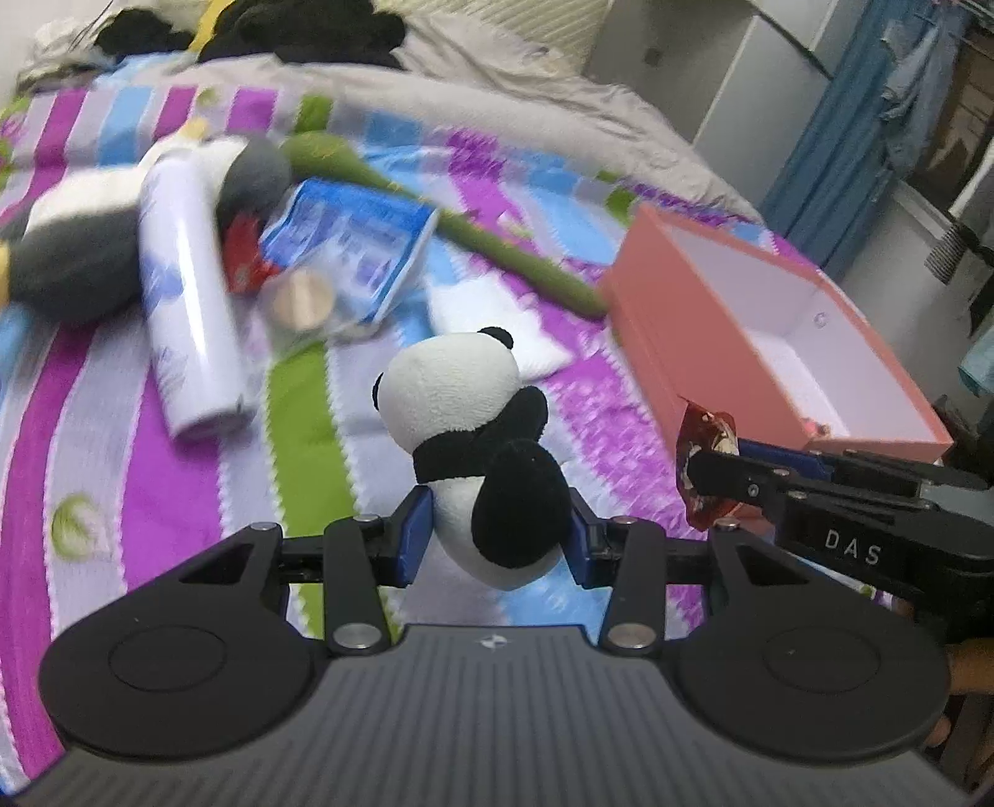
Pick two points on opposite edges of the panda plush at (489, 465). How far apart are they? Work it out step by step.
Actual size ≈ 8.9 cm
Opposite edges: (429, 339), (542, 575)
Size in the image = √((542 − 429)² + (575 − 339)²) = 262 px
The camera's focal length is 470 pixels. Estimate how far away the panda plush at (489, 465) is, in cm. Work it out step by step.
Depth = focal length × actual size / size in the image = 470 × 8.9 / 262 = 16.0 cm
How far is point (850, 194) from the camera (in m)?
1.656
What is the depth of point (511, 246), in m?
0.469
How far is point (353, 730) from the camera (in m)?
0.040
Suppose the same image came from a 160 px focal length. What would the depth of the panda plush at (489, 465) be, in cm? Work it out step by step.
Depth = focal length × actual size / size in the image = 160 × 8.9 / 262 = 5.4 cm
